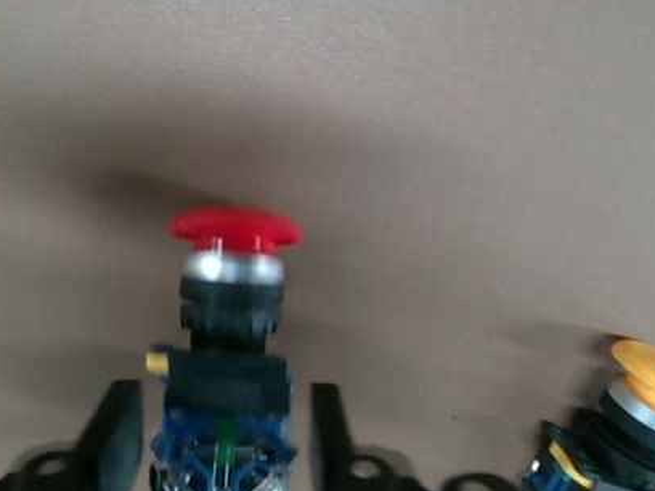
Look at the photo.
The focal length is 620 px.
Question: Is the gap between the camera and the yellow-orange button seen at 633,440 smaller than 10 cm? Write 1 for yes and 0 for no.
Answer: 0

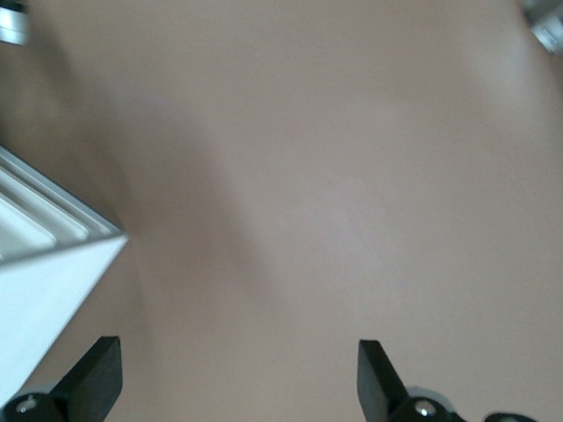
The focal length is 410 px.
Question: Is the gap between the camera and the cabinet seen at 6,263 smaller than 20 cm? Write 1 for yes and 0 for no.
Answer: 0

